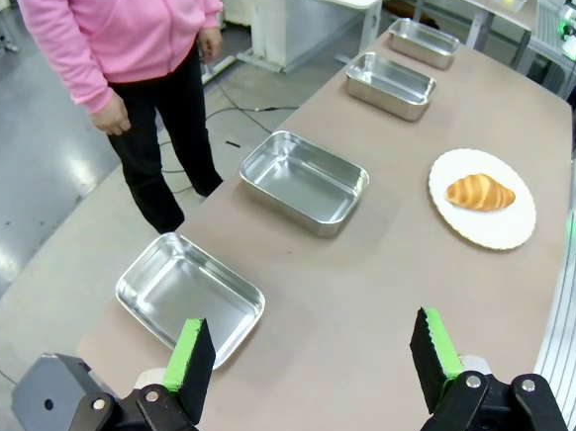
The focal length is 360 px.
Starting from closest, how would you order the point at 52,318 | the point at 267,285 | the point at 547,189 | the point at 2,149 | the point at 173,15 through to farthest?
the point at 267,285 < the point at 547,189 < the point at 173,15 < the point at 52,318 < the point at 2,149

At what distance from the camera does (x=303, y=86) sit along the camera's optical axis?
221.1 cm

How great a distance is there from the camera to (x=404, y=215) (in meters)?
0.577

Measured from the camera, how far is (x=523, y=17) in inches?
46.39

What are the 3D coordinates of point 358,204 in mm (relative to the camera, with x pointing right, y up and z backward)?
(118, 19, -590)

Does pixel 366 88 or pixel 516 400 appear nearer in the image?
pixel 516 400

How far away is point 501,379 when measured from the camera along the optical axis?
1.383 ft

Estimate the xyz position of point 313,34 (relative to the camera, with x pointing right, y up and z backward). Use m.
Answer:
(0.180, 1.293, -2.331)

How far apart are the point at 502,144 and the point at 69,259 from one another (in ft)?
5.931

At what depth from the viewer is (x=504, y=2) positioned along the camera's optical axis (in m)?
1.251

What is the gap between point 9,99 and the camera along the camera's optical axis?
91.99 inches

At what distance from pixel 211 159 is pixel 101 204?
727 millimetres

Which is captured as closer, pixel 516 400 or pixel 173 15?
pixel 516 400

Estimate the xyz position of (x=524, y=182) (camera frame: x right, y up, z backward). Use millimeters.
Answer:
(486, 73, -628)

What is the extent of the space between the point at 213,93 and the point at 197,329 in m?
2.257

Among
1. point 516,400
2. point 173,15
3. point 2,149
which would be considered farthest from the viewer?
point 2,149

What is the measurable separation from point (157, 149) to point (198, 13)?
0.492m

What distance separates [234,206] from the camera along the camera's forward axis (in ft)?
1.916

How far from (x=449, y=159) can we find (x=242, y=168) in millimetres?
388

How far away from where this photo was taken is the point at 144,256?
0.478 meters

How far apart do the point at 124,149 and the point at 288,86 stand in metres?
1.425

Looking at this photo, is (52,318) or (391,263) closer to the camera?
(391,263)

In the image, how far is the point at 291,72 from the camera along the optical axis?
7.543 feet
